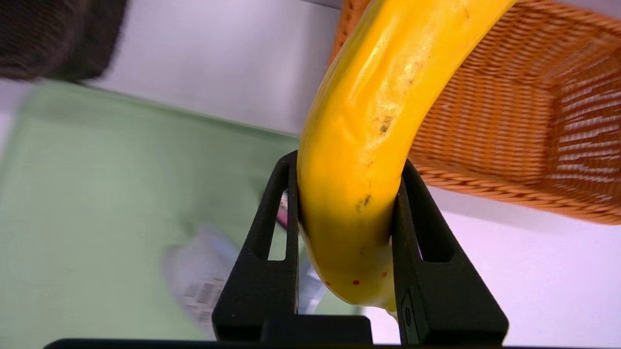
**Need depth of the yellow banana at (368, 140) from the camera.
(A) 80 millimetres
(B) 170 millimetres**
A

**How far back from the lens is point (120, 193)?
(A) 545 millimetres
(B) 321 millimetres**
B

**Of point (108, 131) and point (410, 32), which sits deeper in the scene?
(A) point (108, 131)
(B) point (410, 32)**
A

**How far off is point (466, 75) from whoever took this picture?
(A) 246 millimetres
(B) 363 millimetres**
B

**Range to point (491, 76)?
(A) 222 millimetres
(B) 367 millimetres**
B

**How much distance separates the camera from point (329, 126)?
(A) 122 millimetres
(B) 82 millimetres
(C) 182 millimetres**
B

